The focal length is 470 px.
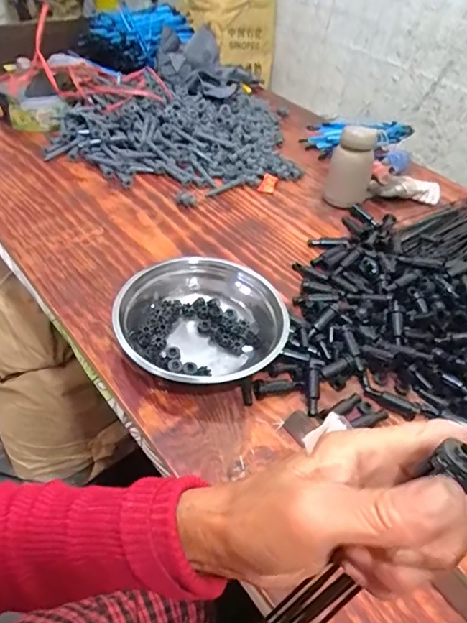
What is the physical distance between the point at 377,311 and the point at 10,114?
88.6 cm

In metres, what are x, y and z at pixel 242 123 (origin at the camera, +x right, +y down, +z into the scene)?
(0.019, -0.436, 1.098)

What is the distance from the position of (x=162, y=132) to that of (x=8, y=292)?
0.479 m

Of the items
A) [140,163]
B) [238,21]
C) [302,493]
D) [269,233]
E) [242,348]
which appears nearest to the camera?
[302,493]

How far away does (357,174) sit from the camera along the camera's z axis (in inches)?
36.75

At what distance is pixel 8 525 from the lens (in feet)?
0.921

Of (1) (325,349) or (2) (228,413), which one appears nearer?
(2) (228,413)

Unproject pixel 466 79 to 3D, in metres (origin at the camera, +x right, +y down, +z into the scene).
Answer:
(0.858, -0.858, 1.817)

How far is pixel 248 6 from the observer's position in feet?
7.518

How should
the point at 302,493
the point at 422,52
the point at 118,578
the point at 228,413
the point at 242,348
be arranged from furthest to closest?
the point at 422,52, the point at 242,348, the point at 228,413, the point at 118,578, the point at 302,493

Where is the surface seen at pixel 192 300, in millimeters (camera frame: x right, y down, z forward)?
(-61, -16, 688)

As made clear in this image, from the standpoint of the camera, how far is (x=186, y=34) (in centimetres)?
141.3

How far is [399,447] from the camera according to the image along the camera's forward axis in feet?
0.714

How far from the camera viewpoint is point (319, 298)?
2.355ft

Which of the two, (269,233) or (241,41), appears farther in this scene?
(241,41)

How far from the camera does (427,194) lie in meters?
1.014

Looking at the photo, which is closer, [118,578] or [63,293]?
[118,578]

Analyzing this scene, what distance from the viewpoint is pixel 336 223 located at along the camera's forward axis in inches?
36.13

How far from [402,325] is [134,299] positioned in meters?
0.382

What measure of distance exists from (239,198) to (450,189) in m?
0.492

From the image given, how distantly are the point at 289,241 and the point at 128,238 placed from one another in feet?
0.942

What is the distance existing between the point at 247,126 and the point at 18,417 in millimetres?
893

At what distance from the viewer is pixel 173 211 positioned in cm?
88.0
